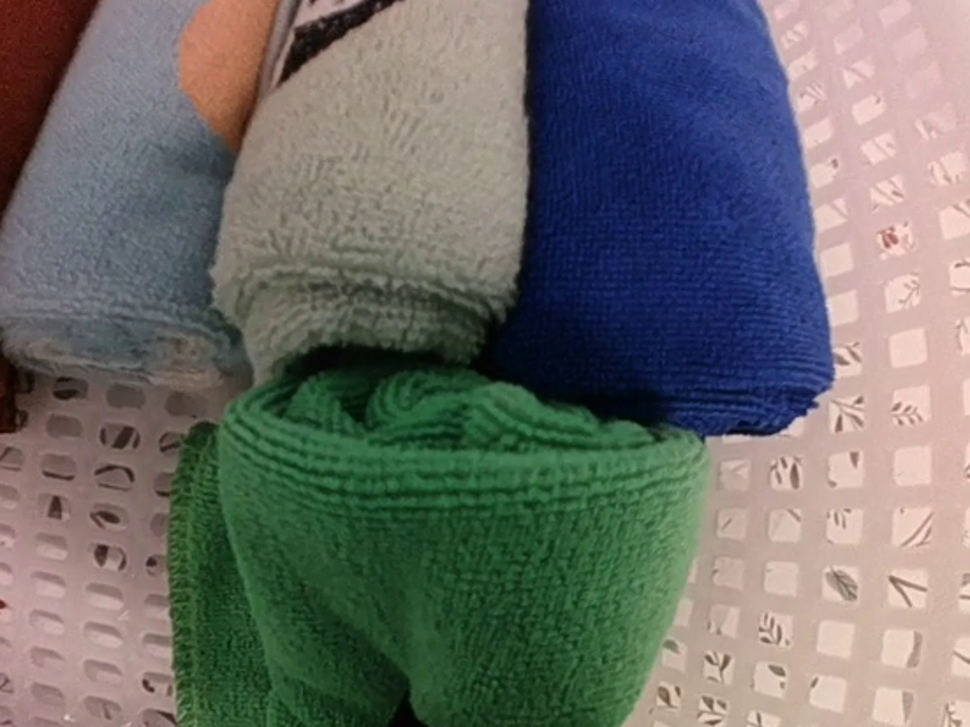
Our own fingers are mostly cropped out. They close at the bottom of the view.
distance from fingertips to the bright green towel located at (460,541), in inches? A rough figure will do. 2 in
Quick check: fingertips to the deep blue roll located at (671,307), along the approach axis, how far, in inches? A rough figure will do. 1 in
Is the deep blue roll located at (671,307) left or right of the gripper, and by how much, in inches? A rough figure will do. right: 1 in
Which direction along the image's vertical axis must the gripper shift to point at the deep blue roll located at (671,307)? up
